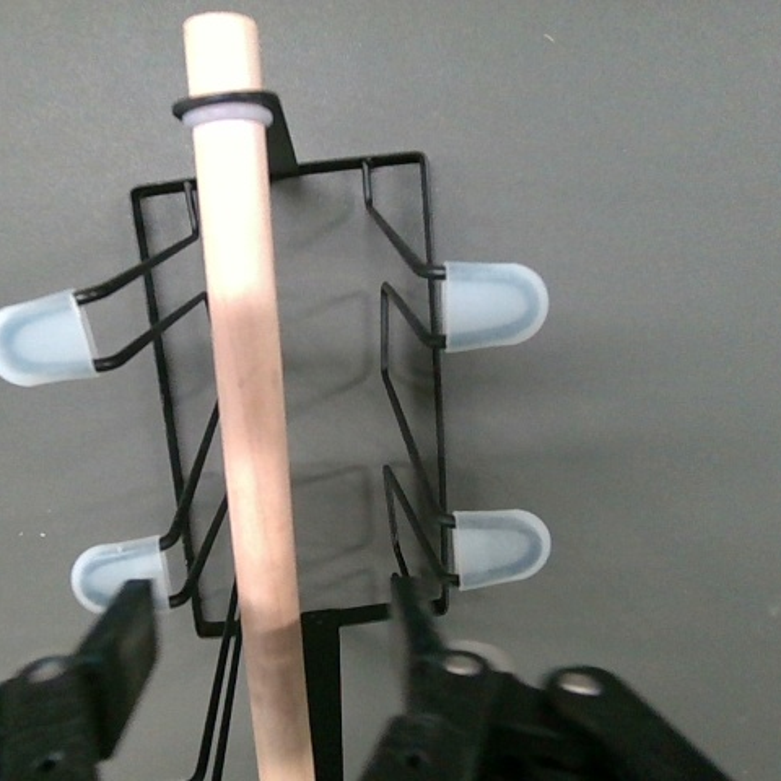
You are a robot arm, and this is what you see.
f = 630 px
**Could you tell me the side and height adjustment to line the gripper up with the wooden rod handle? A rough figure will do.**
0.01 metres to the left; 0.13 metres up

